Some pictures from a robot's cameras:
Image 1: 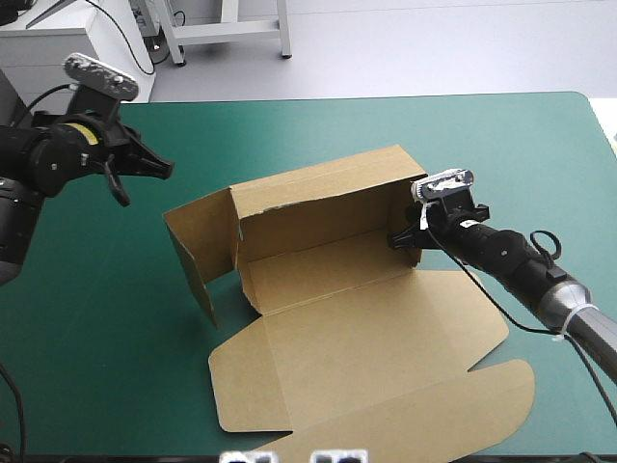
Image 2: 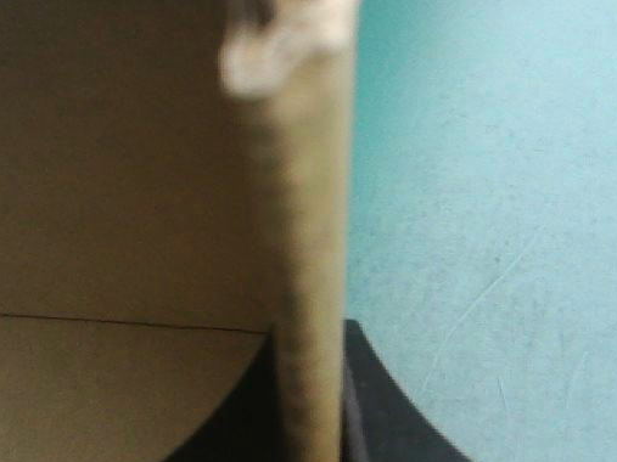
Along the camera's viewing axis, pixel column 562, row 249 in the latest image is 0.259 metres out.
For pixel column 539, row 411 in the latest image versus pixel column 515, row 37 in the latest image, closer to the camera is pixel column 539, row 411 in the latest image.
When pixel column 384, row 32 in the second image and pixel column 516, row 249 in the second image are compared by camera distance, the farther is pixel column 384, row 32 in the second image.
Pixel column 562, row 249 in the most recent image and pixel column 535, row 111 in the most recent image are 0.079 metres apart.
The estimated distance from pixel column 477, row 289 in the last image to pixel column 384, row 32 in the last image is 0.163 metres.
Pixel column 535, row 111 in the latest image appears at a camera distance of 0.299 metres.
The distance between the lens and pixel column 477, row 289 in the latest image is 0.253 metres.
